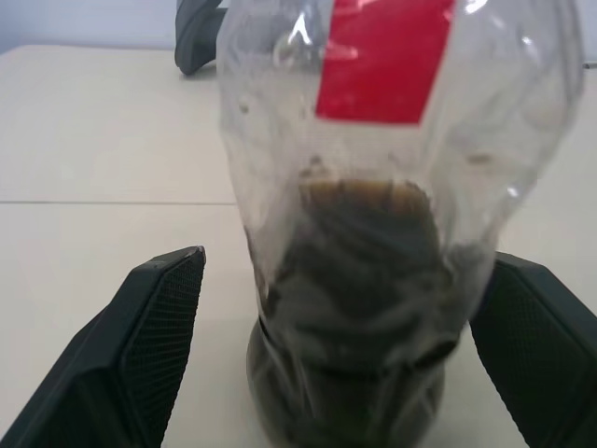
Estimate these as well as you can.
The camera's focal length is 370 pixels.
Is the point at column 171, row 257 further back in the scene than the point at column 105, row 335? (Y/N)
Y
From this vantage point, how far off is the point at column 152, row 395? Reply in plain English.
The distance from the camera to the point at column 152, row 395 is 65mm.
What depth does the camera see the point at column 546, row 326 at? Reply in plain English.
The range from the camera to the point at column 546, row 326 is 65mm.
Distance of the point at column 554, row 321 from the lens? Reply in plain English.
In this image, the depth of the point at column 554, row 321 is roughly 64mm.
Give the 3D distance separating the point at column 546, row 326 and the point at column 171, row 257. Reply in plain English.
The point at column 546, row 326 and the point at column 171, row 257 sit about 78mm from each other.
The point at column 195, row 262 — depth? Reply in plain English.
The camera sees the point at column 195, row 262 at a depth of 93mm.
